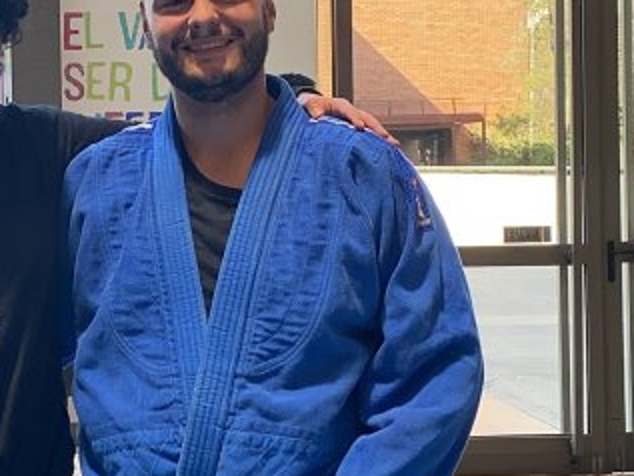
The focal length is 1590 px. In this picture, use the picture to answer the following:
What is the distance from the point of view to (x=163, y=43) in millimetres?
2002

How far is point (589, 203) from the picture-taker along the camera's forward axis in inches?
288

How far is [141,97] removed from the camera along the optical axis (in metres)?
6.36

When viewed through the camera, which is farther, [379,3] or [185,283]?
[379,3]

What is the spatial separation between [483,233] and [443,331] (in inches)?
215

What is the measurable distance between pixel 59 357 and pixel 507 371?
535cm

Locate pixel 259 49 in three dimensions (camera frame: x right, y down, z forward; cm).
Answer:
(-7, -24, 202)

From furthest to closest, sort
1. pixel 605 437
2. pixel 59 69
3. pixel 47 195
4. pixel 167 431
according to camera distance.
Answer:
pixel 605 437 → pixel 59 69 → pixel 47 195 → pixel 167 431

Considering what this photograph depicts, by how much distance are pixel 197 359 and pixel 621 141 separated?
5.68 meters

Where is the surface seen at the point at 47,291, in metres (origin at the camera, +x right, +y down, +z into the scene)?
(-0.37, 0.07, 2.15)

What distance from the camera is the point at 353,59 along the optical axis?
704 centimetres

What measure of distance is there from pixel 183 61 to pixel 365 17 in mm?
5196

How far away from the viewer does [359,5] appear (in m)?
7.09

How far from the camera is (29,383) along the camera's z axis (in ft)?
6.96

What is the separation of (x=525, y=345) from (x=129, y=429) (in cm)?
565

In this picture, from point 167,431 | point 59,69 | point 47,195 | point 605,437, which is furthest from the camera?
point 605,437

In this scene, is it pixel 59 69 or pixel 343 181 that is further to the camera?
pixel 59 69

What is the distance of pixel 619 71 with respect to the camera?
287 inches

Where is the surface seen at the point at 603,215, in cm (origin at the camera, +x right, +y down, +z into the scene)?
(128, -10, 733)

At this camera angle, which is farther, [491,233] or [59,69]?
[491,233]

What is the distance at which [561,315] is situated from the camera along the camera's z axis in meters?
7.44

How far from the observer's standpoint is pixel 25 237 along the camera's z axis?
7.04 feet

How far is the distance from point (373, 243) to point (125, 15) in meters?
4.59
